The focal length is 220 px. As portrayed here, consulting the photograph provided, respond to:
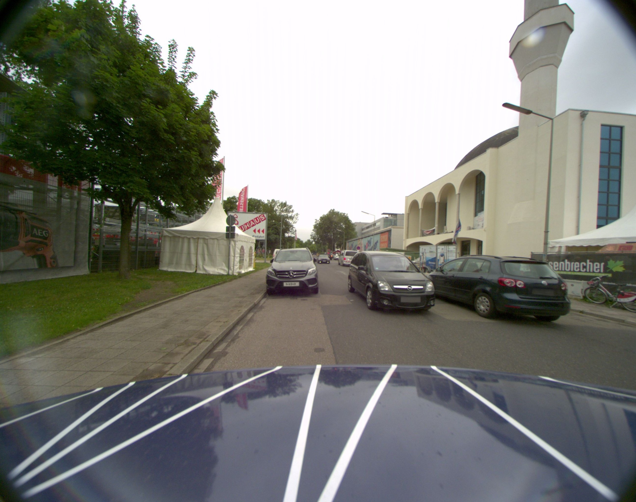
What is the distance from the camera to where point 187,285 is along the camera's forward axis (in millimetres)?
8834

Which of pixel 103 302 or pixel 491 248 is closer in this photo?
pixel 103 302

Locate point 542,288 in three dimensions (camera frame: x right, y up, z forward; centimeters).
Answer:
(456, -71, 456)

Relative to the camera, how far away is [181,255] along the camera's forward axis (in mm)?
12125

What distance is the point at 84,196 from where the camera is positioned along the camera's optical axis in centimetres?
889

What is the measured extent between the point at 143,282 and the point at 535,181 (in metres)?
25.7

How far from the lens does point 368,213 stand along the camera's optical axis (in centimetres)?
3785

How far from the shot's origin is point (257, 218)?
24.0 metres

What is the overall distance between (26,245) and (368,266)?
11.1 meters

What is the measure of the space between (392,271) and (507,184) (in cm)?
1924

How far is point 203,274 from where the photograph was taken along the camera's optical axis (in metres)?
12.0

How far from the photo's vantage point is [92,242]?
9.30 metres

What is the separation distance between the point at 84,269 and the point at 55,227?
6.28 feet

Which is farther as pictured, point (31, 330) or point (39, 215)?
point (39, 215)

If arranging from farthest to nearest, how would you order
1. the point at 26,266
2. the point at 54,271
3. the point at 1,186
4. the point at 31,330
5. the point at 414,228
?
the point at 414,228 → the point at 54,271 → the point at 26,266 → the point at 1,186 → the point at 31,330

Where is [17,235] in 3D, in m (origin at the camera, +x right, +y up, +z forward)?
(-9.32, 0.56, 6.88)

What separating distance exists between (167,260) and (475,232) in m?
26.0

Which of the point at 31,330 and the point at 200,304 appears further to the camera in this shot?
the point at 200,304

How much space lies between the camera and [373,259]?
7480 millimetres

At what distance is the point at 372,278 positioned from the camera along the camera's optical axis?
6363mm

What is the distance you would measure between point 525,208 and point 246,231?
24637 millimetres

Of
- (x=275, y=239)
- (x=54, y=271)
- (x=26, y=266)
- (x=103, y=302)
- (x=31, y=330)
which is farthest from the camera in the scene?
(x=275, y=239)

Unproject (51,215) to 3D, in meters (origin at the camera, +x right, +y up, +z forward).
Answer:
(-9.26, 1.31, 7.72)
